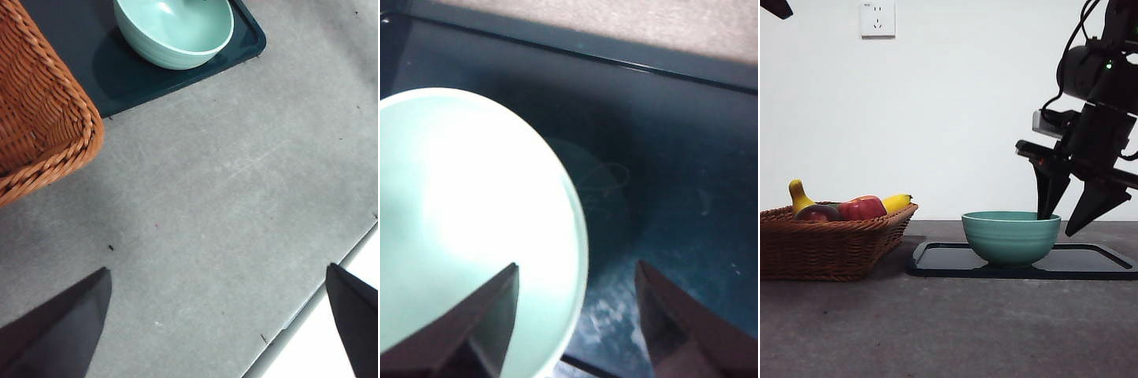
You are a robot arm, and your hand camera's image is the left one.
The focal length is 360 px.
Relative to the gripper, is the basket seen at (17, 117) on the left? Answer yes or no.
Yes
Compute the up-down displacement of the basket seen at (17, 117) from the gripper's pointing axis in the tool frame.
Up: 0.9 inches
